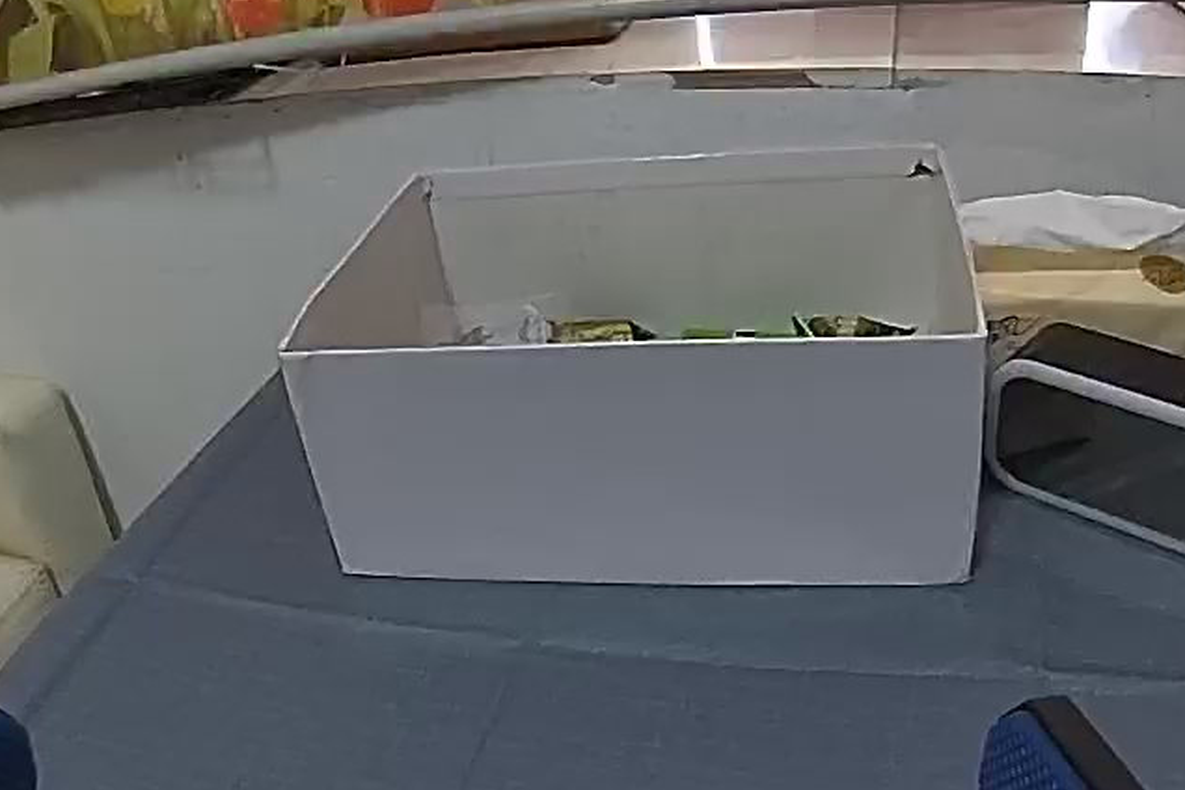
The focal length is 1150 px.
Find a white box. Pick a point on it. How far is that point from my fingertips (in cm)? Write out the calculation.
Where the fingertips would meet: pixel (506, 695), depth ≈ 12.9 cm
White box: pixel (697, 459), depth ≈ 44.9 cm
Ahead = object depth - fingertip depth = 44.9 - 12.9 = 32.0 cm
Right of the fingertips ≈ 7.8 cm
Down from the fingertips ≈ -0.5 cm
Straight-line distance = √(ahead² + right² + down²) = √(32.0² + 7.8² + (-0.5)²) = 32.9 cm
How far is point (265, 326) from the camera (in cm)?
93.0
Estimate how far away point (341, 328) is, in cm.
54.0
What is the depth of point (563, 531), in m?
0.485
